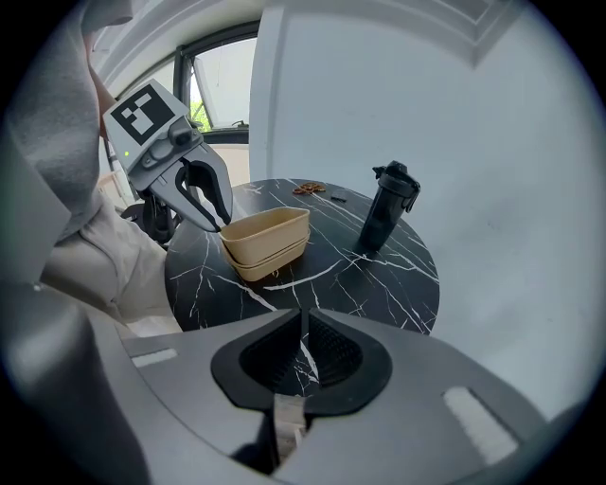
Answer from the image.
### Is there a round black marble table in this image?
yes

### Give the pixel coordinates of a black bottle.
387,218

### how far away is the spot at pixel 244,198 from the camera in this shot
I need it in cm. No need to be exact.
Estimated at 50 centimetres.

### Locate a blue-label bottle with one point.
I don't see any blue-label bottle in this image.

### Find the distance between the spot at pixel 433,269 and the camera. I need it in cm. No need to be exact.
About 34 centimetres.

